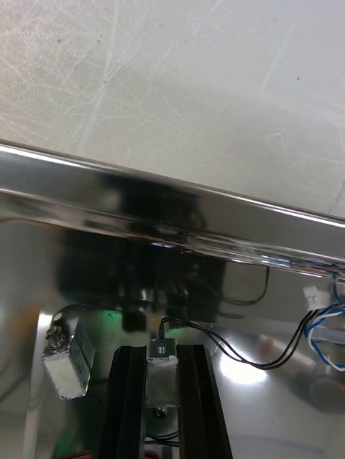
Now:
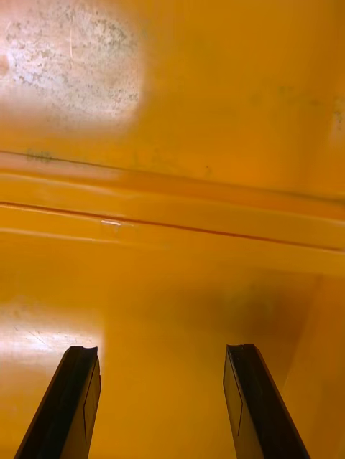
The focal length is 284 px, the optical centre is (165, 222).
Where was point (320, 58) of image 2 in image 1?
out of view
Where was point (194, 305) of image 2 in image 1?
out of view
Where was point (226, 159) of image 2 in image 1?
out of view
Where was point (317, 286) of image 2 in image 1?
out of view
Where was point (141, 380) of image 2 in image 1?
out of view
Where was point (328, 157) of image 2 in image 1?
out of view
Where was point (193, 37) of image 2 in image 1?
out of view
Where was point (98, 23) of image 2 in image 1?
out of view
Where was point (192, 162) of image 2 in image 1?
out of view
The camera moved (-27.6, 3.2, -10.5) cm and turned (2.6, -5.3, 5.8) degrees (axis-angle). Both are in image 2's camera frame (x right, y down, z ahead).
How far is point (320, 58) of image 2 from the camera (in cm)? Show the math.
In image 1: out of view, so can't triangulate
Estimated depth ~ 18.6 cm
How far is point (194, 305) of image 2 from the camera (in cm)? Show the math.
In image 1: out of view, so can't triangulate
Estimated depth ~ 22.8 cm
